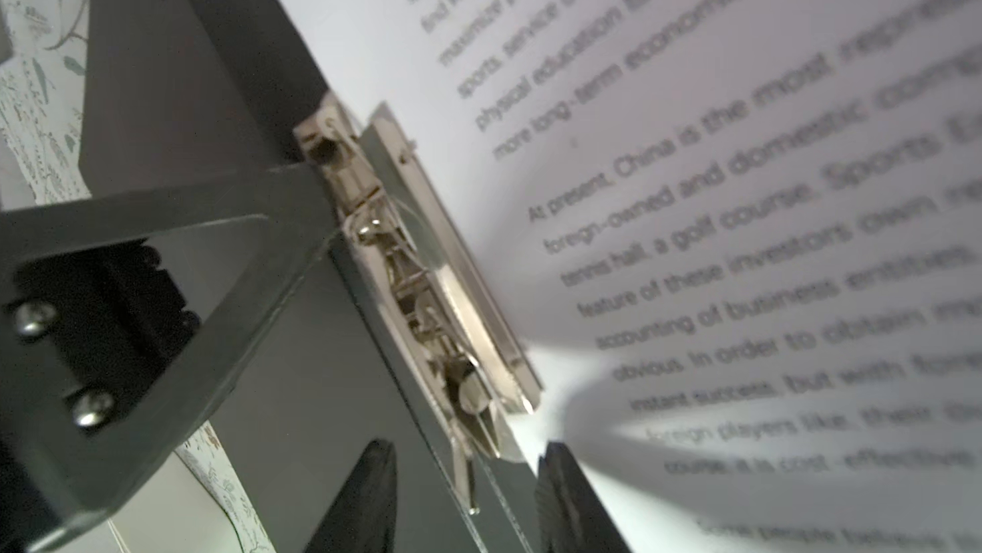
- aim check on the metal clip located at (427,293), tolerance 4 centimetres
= yes
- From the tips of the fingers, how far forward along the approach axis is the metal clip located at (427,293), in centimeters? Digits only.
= 2.8
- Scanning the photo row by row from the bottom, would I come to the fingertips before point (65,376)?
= yes
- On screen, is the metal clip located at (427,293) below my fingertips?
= no
